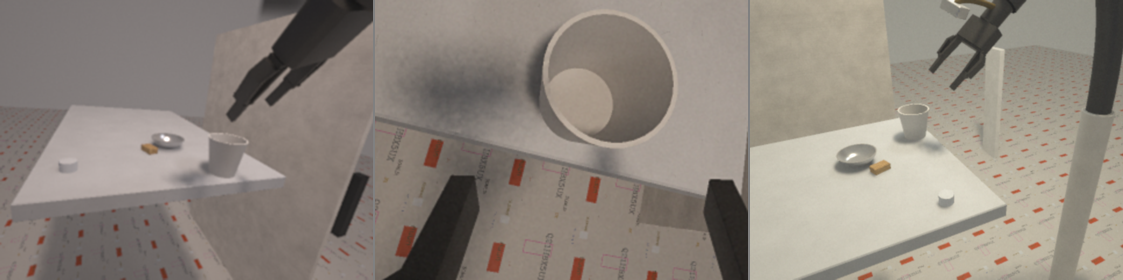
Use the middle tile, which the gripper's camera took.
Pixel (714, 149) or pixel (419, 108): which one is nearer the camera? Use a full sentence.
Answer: Measured from the camera, the closer of pixel (714, 149) and pixel (419, 108) is pixel (419, 108).
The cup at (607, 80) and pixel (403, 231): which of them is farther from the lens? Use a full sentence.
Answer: Depth comparison of the cup at (607, 80) and pixel (403, 231): the farther is pixel (403, 231).
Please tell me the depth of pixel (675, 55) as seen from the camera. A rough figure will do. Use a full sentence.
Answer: The camera sees pixel (675, 55) at a depth of 35 centimeters.
